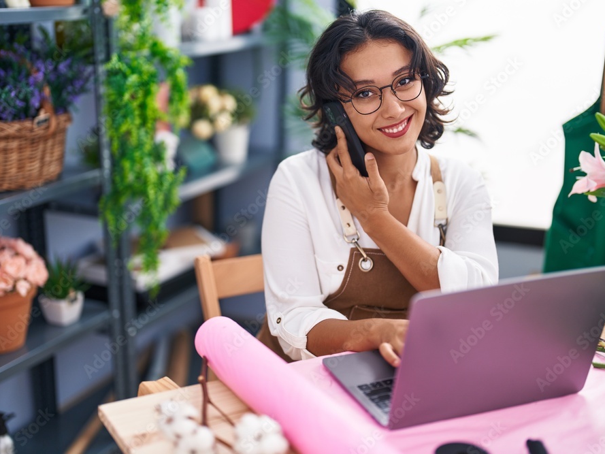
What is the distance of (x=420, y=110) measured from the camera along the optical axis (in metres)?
1.38

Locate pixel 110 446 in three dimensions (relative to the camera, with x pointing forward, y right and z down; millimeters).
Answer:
(2172, -632, 724)

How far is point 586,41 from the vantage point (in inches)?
99.8

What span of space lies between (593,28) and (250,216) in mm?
1627

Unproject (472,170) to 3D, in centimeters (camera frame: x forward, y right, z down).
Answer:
(151, 39, -13)

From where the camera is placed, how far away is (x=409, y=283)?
1.40 meters

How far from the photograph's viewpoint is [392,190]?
1.47 meters

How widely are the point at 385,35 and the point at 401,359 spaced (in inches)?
31.1

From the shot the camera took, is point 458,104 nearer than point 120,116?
No

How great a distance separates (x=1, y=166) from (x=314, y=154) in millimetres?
809

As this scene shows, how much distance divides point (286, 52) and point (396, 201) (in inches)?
61.1

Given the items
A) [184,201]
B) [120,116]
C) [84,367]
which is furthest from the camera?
[184,201]

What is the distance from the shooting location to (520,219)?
286 centimetres

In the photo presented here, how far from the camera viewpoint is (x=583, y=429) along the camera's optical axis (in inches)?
34.4

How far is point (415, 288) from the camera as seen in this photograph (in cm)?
138

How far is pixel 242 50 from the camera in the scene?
296cm

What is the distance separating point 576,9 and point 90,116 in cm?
185

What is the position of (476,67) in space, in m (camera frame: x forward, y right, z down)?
(2.72, 0.72, -0.65)

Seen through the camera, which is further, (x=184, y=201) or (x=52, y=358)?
(x=184, y=201)

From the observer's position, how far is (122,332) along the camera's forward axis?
2.18 m

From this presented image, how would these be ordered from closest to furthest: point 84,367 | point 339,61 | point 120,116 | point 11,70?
point 339,61, point 11,70, point 120,116, point 84,367

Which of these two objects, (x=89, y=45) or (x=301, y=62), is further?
(x=301, y=62)

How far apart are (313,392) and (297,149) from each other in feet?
7.47
